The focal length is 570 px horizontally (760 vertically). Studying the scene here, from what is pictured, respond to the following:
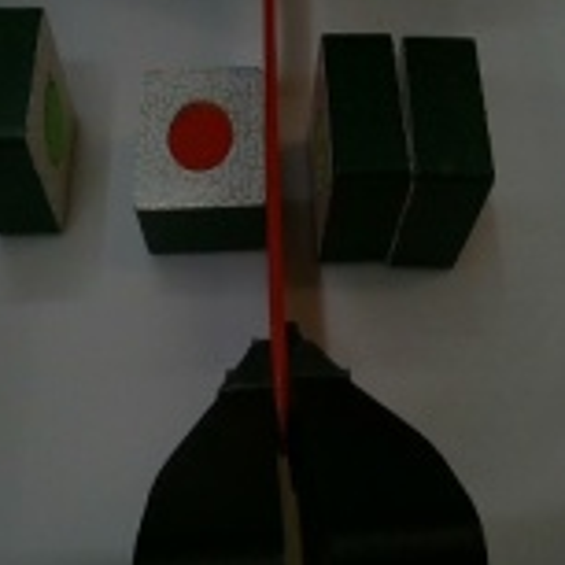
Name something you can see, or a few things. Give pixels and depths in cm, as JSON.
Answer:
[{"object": "white cutting board", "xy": [544, 371], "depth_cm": 14.5}, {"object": "sushi roll", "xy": [204, 156], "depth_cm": 14.7}]

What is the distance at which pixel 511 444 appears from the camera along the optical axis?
0.456 ft

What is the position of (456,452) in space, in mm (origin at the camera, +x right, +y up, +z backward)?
(42, -31, -139)

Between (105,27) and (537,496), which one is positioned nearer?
(537,496)

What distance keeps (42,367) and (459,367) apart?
0.11 m

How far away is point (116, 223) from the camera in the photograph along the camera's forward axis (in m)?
0.16

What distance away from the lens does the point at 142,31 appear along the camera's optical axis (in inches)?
7.14

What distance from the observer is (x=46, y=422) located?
13.8cm

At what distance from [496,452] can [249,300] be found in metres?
0.07

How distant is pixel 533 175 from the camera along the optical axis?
165 millimetres

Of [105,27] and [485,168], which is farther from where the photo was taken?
[105,27]

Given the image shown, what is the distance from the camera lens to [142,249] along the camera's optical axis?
0.16 m

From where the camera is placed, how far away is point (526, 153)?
0.550 feet

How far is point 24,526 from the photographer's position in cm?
13.0

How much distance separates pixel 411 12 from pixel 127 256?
0.11 m

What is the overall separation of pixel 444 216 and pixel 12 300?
0.11m

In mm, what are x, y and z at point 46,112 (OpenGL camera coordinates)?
(-61, 33, -146)
